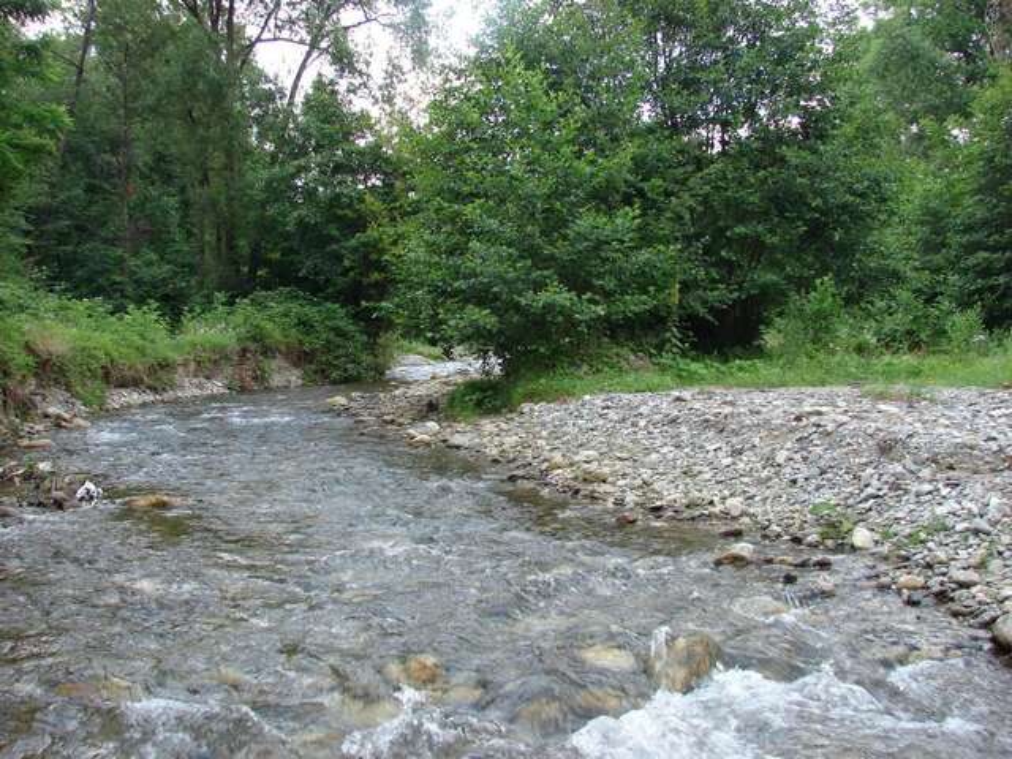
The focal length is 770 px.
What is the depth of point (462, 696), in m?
4.094
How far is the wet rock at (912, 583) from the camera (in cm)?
546.9
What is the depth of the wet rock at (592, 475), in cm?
890.6
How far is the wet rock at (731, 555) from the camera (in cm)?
613.7
